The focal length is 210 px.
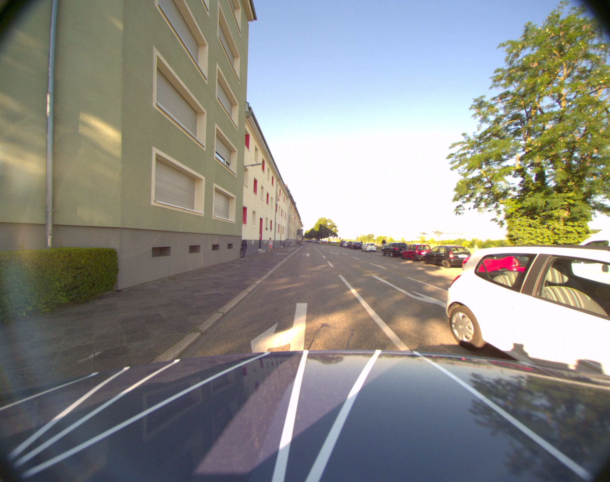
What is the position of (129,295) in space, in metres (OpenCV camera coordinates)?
(-4.69, 1.37, 5.69)

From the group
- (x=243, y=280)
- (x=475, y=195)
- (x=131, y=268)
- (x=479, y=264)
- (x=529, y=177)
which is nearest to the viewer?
(x=479, y=264)

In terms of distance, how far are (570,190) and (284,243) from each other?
34720mm

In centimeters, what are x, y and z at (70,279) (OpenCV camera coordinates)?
(-457, 70, 416)

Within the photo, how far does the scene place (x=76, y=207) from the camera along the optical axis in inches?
191

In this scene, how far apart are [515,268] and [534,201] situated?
1620cm

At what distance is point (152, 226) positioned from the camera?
21.3ft

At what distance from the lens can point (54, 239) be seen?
185 inches

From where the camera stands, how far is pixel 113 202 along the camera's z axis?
5229 millimetres

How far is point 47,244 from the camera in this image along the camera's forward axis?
4612mm

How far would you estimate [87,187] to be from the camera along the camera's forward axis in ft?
16.2

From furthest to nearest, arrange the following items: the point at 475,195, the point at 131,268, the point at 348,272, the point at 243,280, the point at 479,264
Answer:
the point at 475,195, the point at 348,272, the point at 243,280, the point at 131,268, the point at 479,264

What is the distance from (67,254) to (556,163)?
68.7 ft

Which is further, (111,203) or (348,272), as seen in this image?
(348,272)

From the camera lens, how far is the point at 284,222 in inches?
1618

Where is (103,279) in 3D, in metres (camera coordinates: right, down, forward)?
(-4.52, 0.80, 4.77)

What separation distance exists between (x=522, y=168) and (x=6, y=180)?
2258 cm

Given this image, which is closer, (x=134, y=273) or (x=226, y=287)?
(x=134, y=273)

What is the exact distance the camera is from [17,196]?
439 centimetres

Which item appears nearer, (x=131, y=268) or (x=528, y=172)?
(x=131, y=268)

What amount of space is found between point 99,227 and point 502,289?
788 cm

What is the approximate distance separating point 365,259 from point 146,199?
16.7 m

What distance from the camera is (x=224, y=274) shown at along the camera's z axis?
9547 mm
